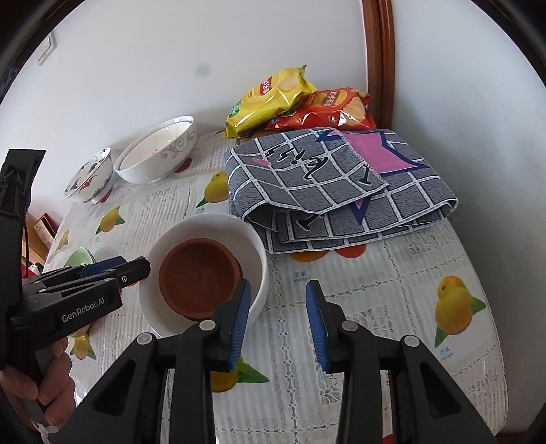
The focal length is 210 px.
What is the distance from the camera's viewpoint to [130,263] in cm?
14.3

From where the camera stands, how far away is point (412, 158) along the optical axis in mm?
226

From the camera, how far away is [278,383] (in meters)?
0.148

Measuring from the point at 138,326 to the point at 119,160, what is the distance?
0.361 m

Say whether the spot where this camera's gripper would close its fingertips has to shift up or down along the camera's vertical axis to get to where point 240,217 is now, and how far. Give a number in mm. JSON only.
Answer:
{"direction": "up", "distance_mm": 49}

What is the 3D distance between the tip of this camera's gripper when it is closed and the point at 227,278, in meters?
0.052

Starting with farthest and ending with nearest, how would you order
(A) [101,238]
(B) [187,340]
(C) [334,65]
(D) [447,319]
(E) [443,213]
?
(C) [334,65]
(A) [101,238]
(E) [443,213]
(D) [447,319]
(B) [187,340]

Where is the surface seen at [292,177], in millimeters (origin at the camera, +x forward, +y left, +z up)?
(244, -18, 66)

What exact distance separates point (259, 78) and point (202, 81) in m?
0.132

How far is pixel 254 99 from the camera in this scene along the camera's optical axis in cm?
32.9

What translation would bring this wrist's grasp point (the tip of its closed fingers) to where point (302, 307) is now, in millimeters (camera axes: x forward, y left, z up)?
(57, -22, -33)

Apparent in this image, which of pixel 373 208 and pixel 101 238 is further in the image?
pixel 101 238

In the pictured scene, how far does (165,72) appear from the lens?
32.7cm

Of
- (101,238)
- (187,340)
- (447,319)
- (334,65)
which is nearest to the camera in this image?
(187,340)

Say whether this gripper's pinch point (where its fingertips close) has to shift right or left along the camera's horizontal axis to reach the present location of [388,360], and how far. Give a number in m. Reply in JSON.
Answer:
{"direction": "right", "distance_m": 0.040}

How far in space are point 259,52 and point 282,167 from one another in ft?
1.085

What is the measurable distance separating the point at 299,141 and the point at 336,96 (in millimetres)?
152

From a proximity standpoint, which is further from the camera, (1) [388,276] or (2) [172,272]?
(1) [388,276]

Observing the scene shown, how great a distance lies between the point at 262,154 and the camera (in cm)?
27.3

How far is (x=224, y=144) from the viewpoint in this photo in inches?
15.60

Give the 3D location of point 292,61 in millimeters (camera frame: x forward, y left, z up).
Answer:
(364, -36, 391)

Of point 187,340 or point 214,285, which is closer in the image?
point 187,340

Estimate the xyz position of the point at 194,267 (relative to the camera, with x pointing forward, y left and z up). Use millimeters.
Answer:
(170, 72, -30)

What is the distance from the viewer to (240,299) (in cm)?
9.6

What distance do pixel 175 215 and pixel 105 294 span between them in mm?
220

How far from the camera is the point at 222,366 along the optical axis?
0.200 feet

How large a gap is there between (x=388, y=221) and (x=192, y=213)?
25.4 cm
